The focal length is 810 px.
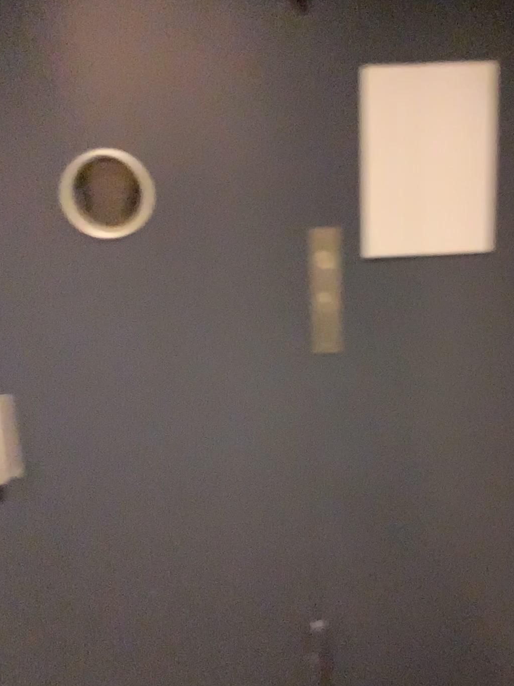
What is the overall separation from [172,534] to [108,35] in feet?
3.83

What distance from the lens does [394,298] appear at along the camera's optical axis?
1.95 m

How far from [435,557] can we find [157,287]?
995 mm

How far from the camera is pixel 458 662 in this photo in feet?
7.12

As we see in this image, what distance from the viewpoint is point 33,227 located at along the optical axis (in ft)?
6.06

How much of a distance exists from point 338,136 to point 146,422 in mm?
804

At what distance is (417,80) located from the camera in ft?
6.00

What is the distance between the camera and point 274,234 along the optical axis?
1.89 meters

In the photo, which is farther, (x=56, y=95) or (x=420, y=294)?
(x=420, y=294)

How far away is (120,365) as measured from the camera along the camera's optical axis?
75.5 inches

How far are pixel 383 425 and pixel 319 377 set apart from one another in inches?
8.0

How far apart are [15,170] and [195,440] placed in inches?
29.1

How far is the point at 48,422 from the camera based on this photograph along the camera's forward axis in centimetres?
194

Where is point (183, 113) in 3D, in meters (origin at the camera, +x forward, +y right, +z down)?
(1.81, -0.16, -0.50)

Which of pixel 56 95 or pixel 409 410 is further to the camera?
pixel 409 410

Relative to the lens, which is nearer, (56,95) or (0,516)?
(56,95)

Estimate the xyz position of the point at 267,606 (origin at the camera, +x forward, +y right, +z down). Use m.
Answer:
(2.08, 0.03, 0.68)

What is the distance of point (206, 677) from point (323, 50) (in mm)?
1580

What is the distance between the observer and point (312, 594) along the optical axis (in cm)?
207

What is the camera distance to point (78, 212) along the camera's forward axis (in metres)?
1.85

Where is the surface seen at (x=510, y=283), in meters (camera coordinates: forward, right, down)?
(1.90, 0.60, -0.14)
